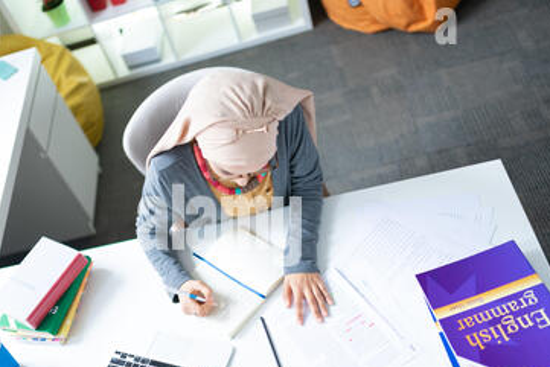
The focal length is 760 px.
Prompt: Range to the green book at x=52, y=314 (m)?
Response: 1.80 m

Prompt: Distance to the spot at x=264, y=247 exceeds distance to the spot at x=454, y=302 by how much (m)?
Response: 0.25 m

Prompt: The red book at x=40, y=282 — depth (m)?
Response: 1.81 m

Prompt: Using depth, how far is the green book at x=52, y=314 from the open notebook at x=238, y=276 (m)?
Response: 0.45 m

Prompt: Please give distance of the red book at x=40, y=282 from the spot at x=264, y=247. Answer in m.
Response: 0.54 m

Prompt: Guess how far the open notebook is from the lens. Answer in m.
Response: 1.79 m

Prompt: Could you tell me how far apart the spot at x=66, y=319 and the spot at x=454, y=302 really are (m)?
Response: 0.89 m

